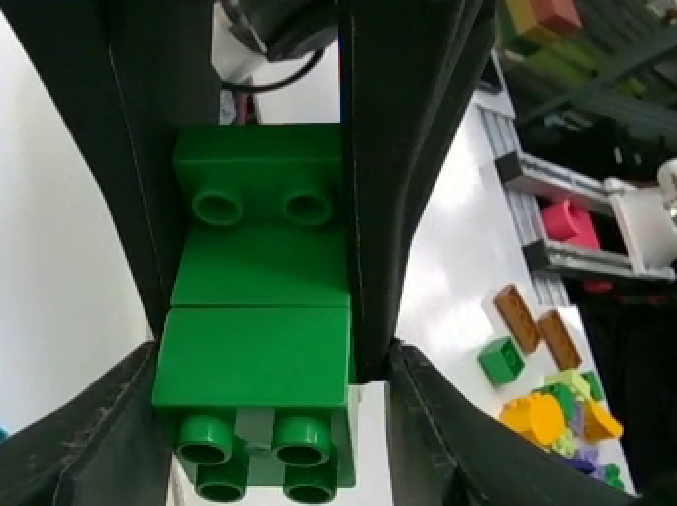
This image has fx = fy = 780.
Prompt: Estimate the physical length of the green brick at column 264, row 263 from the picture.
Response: 3.0 centimetres

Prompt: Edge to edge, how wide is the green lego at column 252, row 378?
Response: 3.1 centimetres

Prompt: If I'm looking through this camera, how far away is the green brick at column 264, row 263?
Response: 13.9 centimetres

